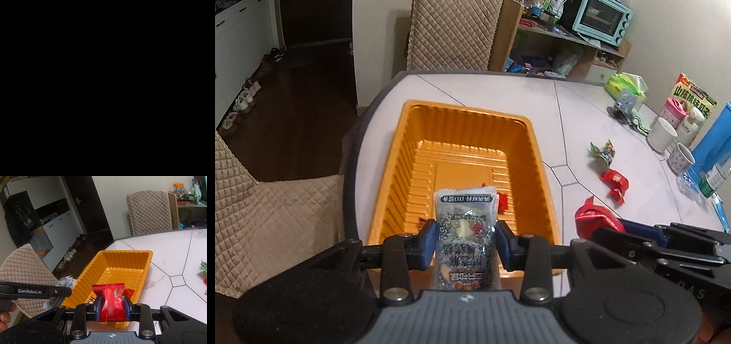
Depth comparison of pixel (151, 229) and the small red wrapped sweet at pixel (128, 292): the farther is pixel (151, 229).
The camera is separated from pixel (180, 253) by 41.0 cm.
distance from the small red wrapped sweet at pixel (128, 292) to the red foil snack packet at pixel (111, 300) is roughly 21.8 cm
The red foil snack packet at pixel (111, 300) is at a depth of 13.1 cm.
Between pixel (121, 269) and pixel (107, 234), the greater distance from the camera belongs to pixel (107, 234).
